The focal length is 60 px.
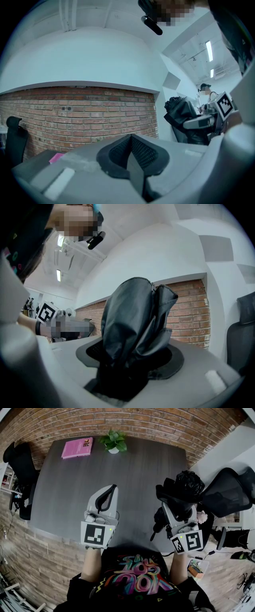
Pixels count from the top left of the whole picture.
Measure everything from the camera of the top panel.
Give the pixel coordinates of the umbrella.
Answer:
[185,119]

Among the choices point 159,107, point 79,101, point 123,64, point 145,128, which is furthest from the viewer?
point 159,107

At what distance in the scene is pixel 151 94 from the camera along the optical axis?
2.862 ft

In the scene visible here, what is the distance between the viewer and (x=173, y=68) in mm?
780

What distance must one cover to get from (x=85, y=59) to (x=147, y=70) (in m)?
0.759

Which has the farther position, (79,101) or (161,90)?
(161,90)

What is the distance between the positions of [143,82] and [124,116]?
0.450 meters

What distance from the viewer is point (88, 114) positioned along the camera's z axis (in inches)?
19.67

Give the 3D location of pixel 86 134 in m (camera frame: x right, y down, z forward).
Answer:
(-0.384, 0.285, 0.449)

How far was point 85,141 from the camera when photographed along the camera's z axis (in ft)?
1.409

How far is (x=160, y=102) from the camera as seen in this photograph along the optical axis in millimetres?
764

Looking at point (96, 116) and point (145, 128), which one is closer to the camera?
point (96, 116)

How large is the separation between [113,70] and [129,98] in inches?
13.50

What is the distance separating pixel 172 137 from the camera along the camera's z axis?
0.588m

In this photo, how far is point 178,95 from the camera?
2.969ft

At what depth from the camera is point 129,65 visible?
2.108 feet

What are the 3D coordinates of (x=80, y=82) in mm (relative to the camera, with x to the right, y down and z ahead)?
(-425, -181, 437)

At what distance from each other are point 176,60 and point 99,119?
213.2 centimetres
